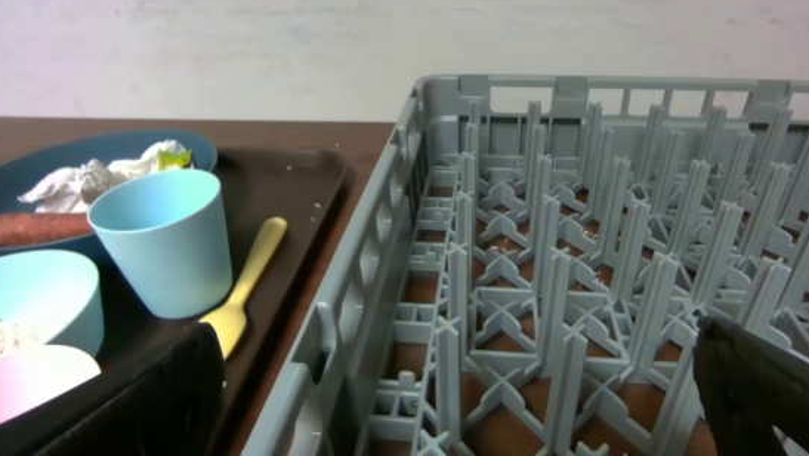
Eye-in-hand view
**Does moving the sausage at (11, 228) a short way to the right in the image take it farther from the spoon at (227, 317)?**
no

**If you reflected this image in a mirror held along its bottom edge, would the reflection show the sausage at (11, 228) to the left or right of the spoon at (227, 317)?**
left

